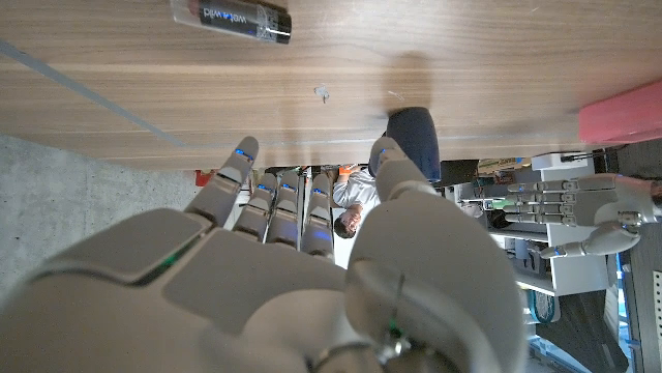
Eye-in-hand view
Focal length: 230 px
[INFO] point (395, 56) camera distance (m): 0.227
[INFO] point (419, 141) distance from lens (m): 0.337
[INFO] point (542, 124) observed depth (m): 0.467
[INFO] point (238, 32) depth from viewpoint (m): 0.160
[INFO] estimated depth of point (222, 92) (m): 0.275
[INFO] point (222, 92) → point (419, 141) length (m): 0.271
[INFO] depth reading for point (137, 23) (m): 0.172
